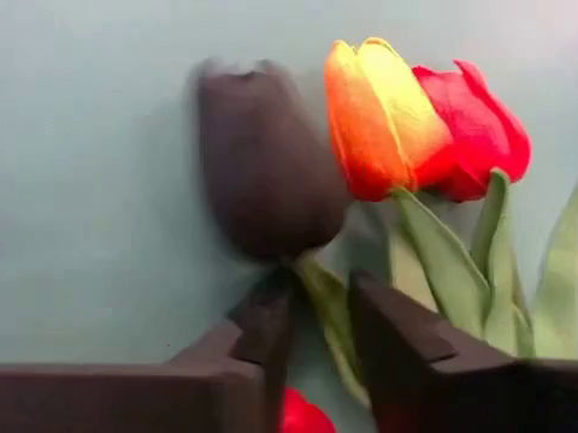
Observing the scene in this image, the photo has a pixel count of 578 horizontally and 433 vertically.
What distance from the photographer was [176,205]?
0.098 m

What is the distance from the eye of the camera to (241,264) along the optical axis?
102 millimetres

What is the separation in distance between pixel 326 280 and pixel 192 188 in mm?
43

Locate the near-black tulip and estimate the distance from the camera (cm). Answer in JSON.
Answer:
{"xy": [266, 162], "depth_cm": 9.1}

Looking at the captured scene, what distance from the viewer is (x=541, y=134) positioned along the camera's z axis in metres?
0.155

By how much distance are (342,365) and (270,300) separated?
3.3 cm

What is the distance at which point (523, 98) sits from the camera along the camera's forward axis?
0.153 m

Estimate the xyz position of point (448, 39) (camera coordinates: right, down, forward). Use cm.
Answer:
(5.7, -6.4, 14.0)

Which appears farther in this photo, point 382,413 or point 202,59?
point 202,59

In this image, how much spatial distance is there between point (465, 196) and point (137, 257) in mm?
92

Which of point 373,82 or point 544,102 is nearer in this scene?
point 373,82

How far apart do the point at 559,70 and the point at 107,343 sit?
195mm

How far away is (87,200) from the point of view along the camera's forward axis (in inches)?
3.56

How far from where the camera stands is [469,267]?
0.373ft

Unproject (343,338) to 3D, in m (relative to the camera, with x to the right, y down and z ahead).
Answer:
(0.014, 0.032, 0.103)

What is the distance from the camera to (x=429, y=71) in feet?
0.357

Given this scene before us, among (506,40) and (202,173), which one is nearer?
(202,173)

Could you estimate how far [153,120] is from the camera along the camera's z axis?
0.098 m
